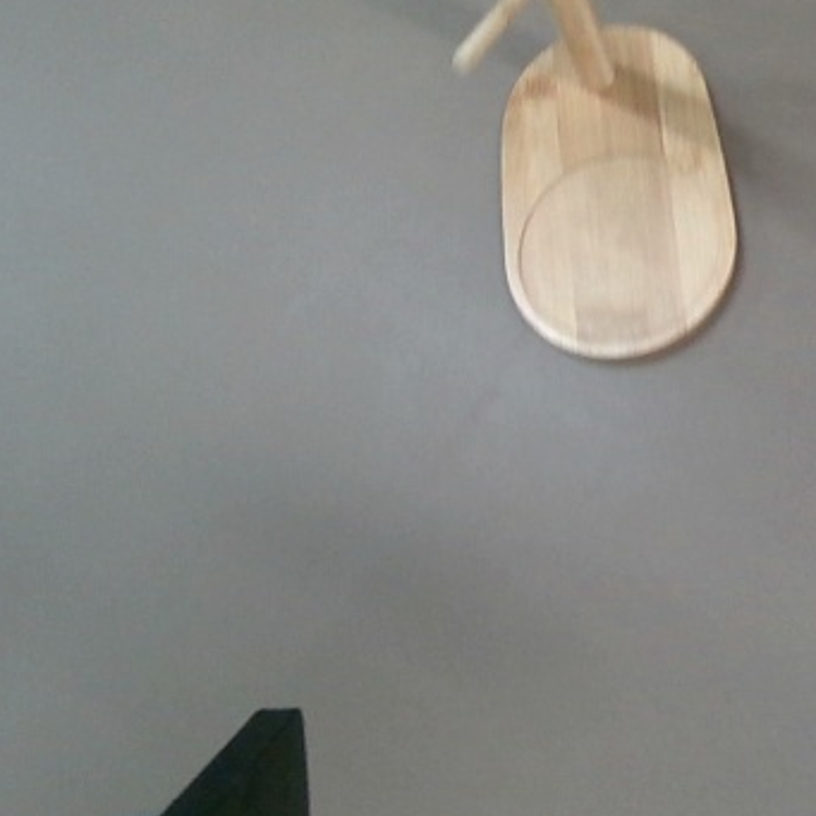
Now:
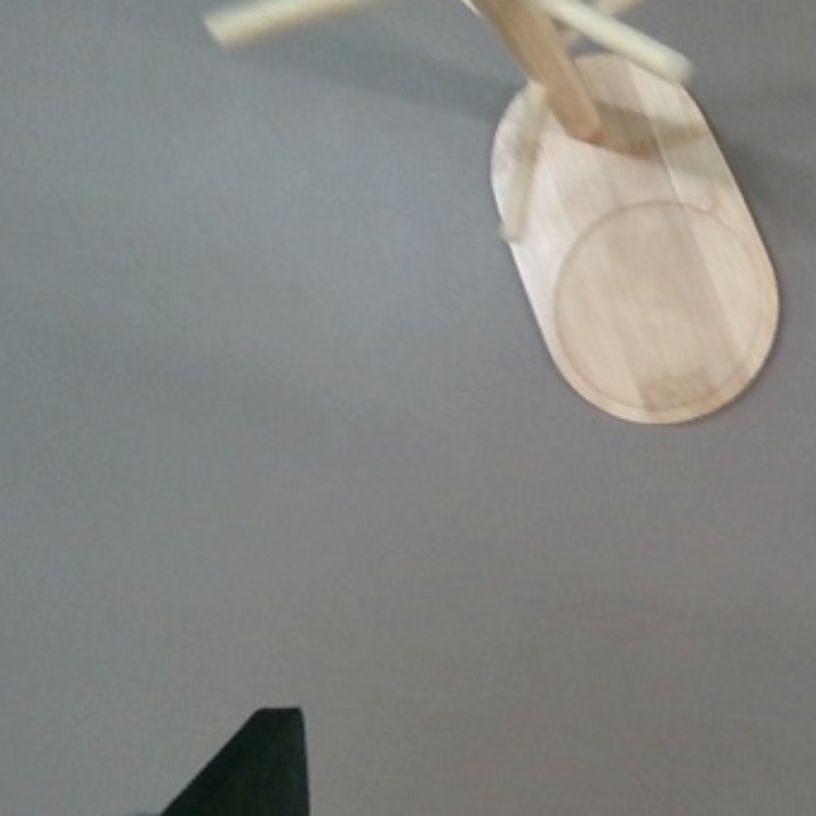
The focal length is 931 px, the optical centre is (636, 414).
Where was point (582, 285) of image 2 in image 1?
[554, 214]
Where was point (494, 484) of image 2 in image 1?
[415, 384]
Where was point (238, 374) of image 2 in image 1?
[229, 238]
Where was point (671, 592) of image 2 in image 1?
[551, 532]
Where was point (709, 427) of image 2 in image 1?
[637, 373]
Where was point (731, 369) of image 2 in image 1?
[670, 315]
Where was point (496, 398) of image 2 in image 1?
[445, 304]
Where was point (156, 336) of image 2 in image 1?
[176, 192]
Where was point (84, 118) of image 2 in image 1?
[195, 14]
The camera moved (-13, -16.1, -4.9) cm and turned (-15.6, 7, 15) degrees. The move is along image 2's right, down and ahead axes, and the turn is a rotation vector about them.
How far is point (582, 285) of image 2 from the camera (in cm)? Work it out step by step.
Same point in image 1: (554, 214)
Lens distortion: small
With the camera's turn undone = (554, 214) rotated by (15.6, -7, -15) degrees = (332, -32)
Shift in y = -32 - 285 = -317 px
Pixels from centre = -32 - 414 = -446 px
Depth = (focal length * move down - pixels from centre * move ahead) / shift = (931 * (-16.1) - (-446) * (-4.9)) / (-317) = (-14989.1 - 2185.4) / (-317) = -17174.5 / (-317) = 54.2 cm
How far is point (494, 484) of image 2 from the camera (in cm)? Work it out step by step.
Same point in image 1: (415, 384)
Lens distortion: small
With the camera's turn undone = (415, 384) rotated by (15.6, -7, -15) degrees = (245, 198)
Shift in y = 198 - 484 = -286 px
Pixels from centre = 198 - 414 = -216 px
Depth = (focal length * move down - pixels from centre * move ahead) / shift = (931 * (-16.1) - (-216) * (-4.9)) / (-286) = (-14989.1 - 1058.4) / (-286) = -16047.5 / (-286) = 56.1 cm
